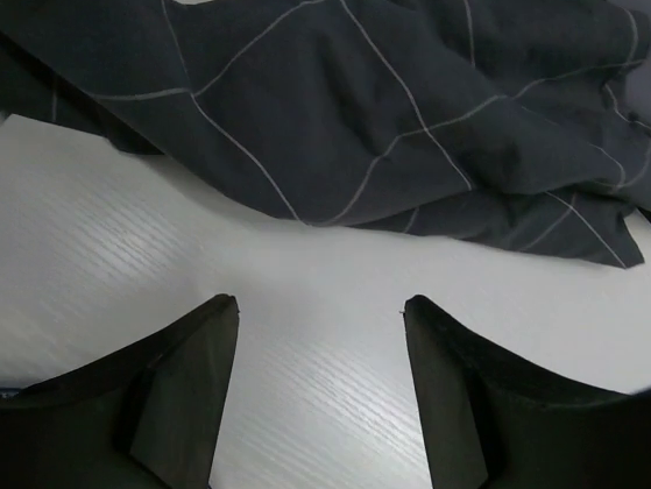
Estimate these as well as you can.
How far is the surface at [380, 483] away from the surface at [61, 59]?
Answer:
268 mm.
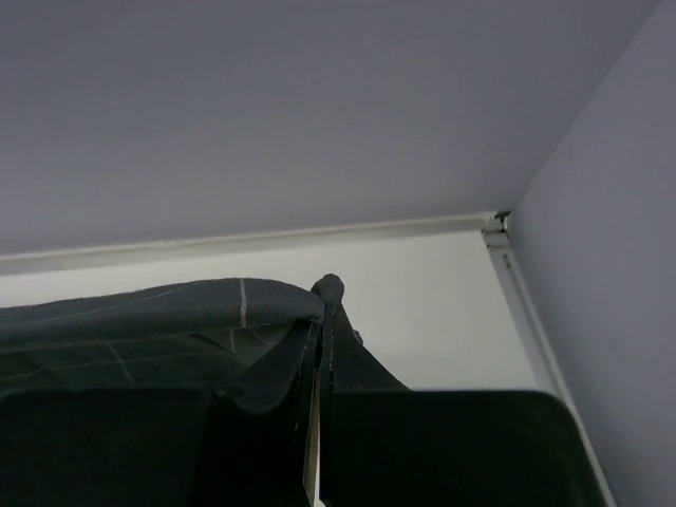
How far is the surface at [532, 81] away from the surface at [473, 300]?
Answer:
285 mm.
